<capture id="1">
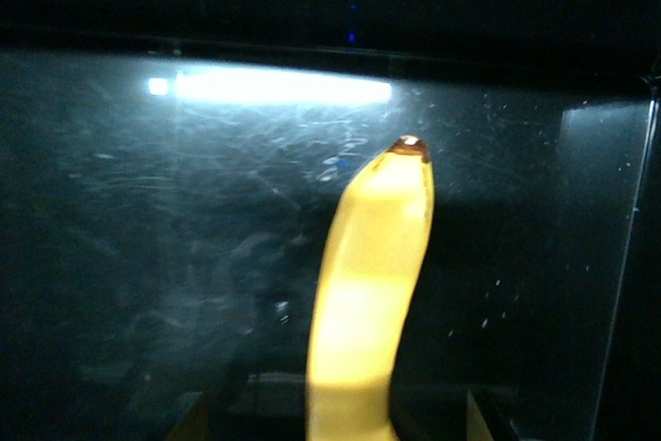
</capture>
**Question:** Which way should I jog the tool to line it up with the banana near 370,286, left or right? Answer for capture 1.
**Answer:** Right.

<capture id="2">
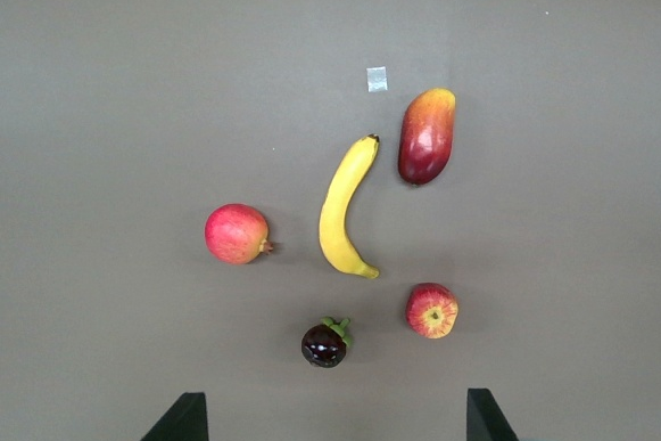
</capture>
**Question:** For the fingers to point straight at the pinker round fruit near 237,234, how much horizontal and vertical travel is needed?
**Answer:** Left: 14.9 cm, then up: 2.9 cm.

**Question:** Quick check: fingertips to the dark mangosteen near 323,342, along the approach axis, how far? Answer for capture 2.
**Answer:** 40.2 cm.

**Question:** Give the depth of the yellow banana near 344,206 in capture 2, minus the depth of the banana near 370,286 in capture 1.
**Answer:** 41.0 cm.

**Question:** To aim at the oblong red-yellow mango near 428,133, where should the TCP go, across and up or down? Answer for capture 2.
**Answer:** Right: 8.2 cm, then up: 14.9 cm.

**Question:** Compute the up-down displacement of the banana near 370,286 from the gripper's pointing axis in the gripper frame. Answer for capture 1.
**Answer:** Up: 4.4 cm.

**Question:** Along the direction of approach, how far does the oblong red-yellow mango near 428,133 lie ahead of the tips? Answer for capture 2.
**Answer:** 37.5 cm.

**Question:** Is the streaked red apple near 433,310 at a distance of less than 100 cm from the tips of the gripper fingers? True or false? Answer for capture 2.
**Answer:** True.

